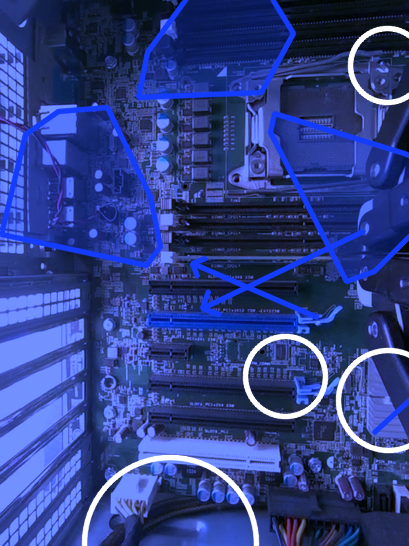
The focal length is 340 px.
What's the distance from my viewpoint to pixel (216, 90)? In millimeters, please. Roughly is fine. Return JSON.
{"estimate_mm": 209}

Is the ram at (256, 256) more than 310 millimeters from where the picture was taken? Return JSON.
{"estimate": false}

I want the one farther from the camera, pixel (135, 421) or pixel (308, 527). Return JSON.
{"estimate": "pixel (135, 421)"}

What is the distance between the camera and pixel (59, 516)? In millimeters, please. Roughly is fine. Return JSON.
{"estimate_mm": 188}

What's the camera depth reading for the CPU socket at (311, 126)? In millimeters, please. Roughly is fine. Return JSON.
{"estimate_mm": 200}

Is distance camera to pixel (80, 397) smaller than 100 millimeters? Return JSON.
{"estimate": false}

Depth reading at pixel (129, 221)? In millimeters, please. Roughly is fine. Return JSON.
{"estimate_mm": 208}

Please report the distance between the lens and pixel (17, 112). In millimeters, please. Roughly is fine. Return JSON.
{"estimate_mm": 181}

